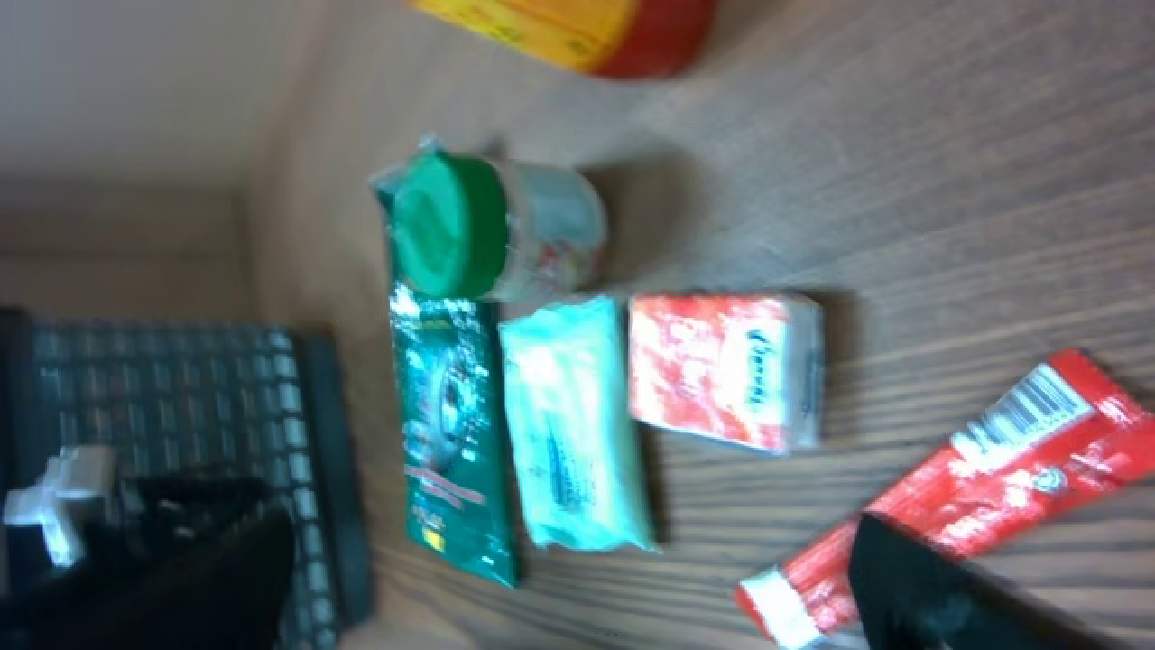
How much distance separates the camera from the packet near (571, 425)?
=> That's 0.293 m.
